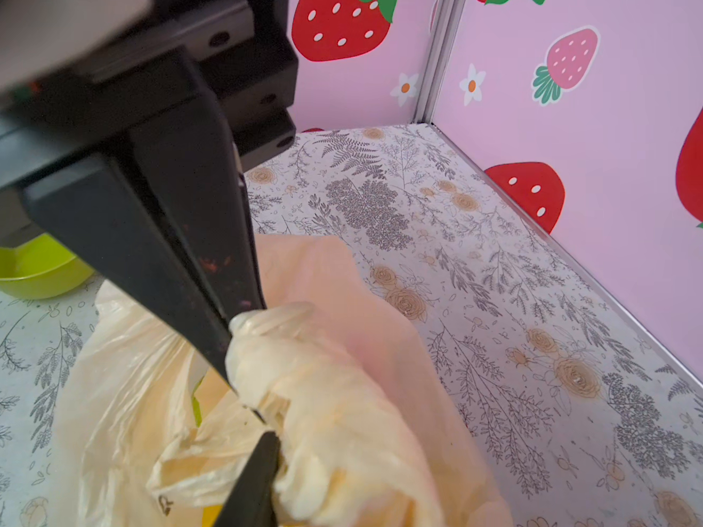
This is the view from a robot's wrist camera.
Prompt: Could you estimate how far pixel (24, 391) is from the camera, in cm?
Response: 27.6 cm

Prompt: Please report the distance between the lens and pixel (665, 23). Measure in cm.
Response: 38.7 cm

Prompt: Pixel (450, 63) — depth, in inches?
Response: 26.4 in

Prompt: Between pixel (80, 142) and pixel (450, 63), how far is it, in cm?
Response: 72.6 cm

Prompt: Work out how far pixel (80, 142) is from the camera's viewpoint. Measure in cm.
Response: 6.9 cm

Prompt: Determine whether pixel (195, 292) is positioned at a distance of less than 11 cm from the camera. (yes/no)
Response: Yes

